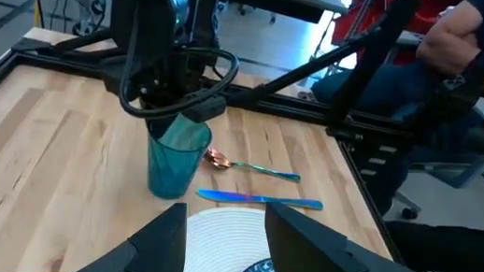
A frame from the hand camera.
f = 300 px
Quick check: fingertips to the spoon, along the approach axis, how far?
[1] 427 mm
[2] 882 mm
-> [1]
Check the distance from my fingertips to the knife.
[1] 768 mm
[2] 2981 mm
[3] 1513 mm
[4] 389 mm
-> [4]
